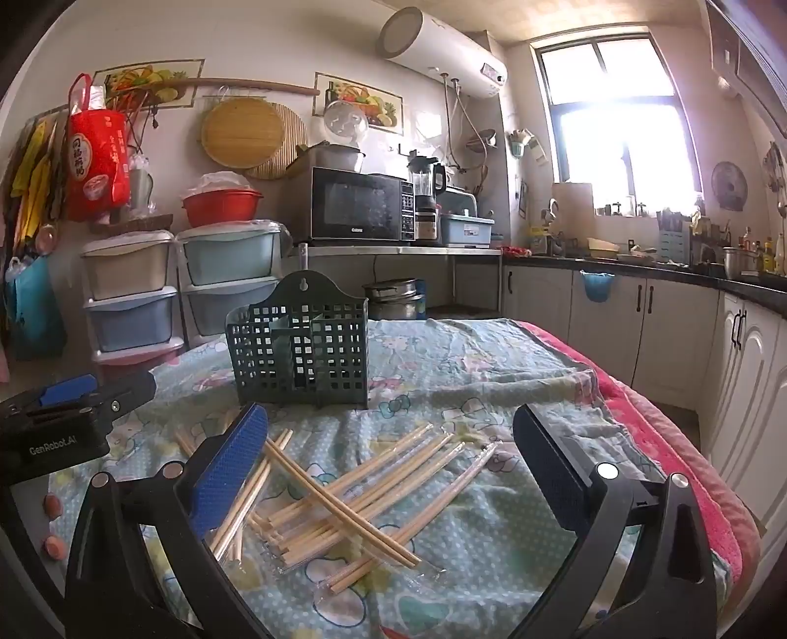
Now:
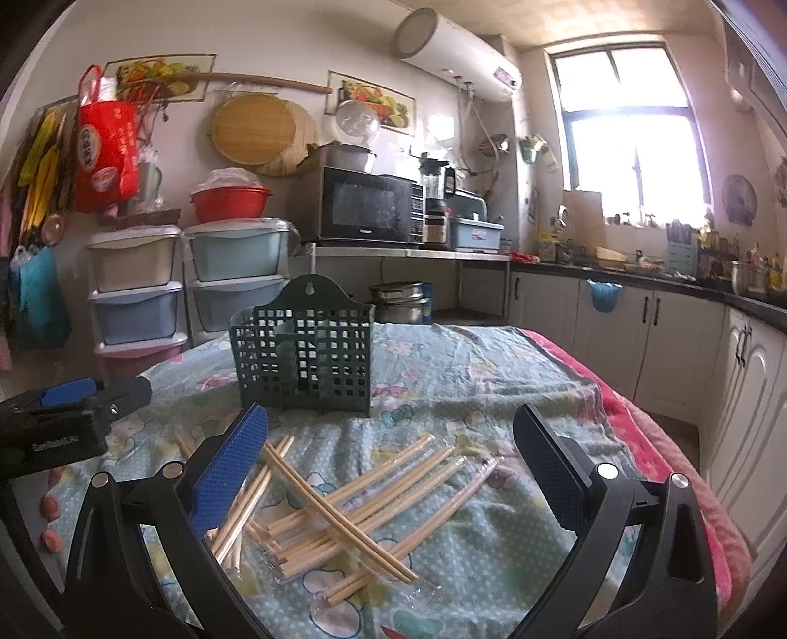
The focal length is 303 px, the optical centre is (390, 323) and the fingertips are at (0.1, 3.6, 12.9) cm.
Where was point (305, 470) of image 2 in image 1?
[304, 462]
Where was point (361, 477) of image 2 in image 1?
[360, 466]
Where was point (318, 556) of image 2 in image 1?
[320, 544]
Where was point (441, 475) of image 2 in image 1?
[441, 461]
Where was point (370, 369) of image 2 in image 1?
[365, 363]
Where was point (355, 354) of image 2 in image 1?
[351, 346]
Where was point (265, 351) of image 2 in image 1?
[262, 347]
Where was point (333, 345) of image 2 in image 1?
[328, 339]
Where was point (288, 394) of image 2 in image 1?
[285, 390]
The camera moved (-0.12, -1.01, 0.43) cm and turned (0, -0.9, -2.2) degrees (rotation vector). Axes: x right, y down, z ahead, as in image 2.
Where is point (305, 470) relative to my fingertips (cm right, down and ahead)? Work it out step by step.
Same point in image 1: (304, 462)
Lens distortion: too large to triangulate
Estimated depth ≈ 23.9 cm
Right of the camera ≈ -7.6 cm
Down from the camera ≈ 13.1 cm
From the fingertips = (right, down, depth) - fingertips = (-7.6, 13.1, 23.9) - (0.1, 3.6, 12.9) = (-7.7, 9.5, 11.0) cm
Between the fingers? no
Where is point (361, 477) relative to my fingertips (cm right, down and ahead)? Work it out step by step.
Same point in image 1: (360, 466)
Lens distortion: too large to triangulate
Estimated depth ≈ 23.3 cm
Right of the camera ≈ -2.5 cm
Down from the camera ≈ 13.1 cm
From the fingertips = (right, down, depth) - fingertips = (-2.5, 13.1, 23.3) - (0.1, 3.6, 12.9) = (-2.6, 9.5, 10.4) cm
Between the fingers? no
